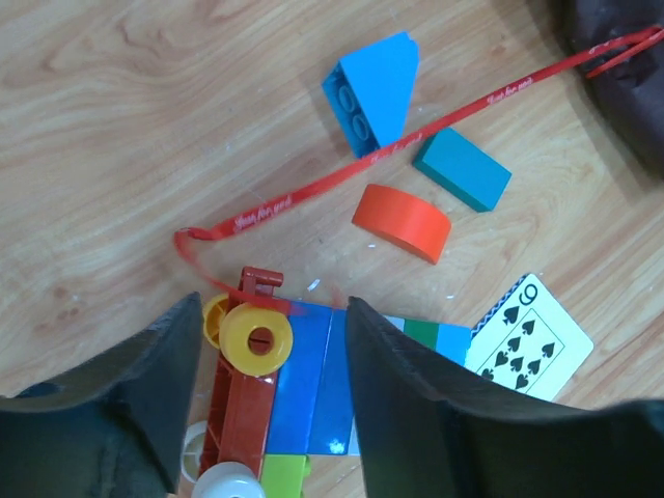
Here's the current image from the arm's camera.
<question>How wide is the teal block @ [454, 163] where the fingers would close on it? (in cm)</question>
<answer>Looks like 2.7 cm.</answer>
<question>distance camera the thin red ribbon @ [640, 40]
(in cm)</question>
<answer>Roughly 24.4 cm.</answer>
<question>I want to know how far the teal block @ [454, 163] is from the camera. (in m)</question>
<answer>It's roughly 0.240 m from the lens.</answer>
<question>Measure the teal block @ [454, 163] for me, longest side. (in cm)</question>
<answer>Approximately 5.2 cm.</answer>
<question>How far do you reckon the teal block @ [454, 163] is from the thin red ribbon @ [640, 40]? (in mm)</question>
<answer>I get 125 mm.</answer>
